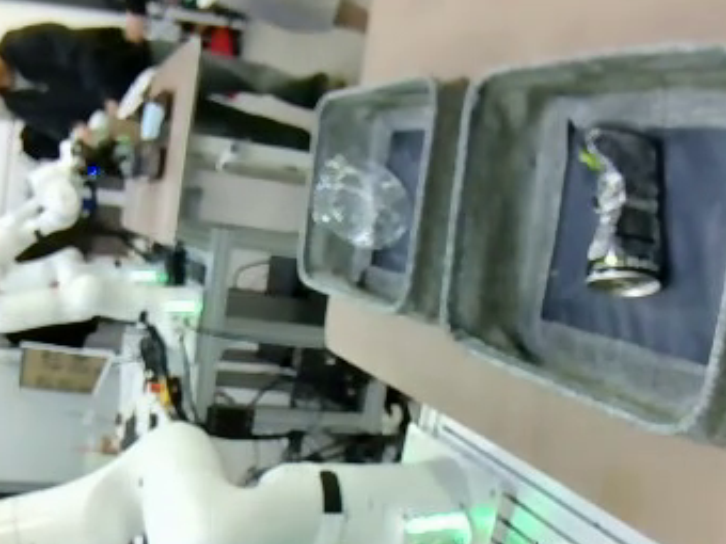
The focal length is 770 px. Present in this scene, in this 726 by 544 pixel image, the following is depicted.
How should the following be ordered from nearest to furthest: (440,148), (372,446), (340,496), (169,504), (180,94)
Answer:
(440,148) < (169,504) < (340,496) < (180,94) < (372,446)

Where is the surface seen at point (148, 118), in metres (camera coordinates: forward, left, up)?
(2.312, 0.643, 0.482)

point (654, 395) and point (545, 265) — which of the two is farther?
point (545, 265)

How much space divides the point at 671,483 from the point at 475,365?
0.266 m

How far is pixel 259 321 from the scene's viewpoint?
2170mm

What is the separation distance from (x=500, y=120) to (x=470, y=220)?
87mm

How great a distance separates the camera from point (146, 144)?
7.809ft

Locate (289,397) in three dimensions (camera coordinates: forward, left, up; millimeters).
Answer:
(2599, 246, -422)

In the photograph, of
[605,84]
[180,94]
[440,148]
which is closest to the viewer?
[605,84]

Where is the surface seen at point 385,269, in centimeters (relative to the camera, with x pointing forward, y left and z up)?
(90.8, -2.6, 0.3)

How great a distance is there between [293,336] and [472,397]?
1513mm

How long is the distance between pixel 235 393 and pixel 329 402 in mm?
321

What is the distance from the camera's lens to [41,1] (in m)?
5.619

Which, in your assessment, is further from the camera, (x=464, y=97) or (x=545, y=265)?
(x=464, y=97)

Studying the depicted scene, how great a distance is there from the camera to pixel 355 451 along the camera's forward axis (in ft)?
8.928

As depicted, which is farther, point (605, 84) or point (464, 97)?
point (464, 97)

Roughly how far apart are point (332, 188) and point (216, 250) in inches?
48.21

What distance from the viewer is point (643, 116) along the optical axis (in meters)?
0.542

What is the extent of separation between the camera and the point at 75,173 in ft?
7.339

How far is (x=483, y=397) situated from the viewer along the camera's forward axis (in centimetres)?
70.4

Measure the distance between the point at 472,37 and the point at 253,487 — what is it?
0.541 m

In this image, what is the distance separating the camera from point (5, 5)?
545.1cm

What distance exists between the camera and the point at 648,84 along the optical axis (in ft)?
1.689
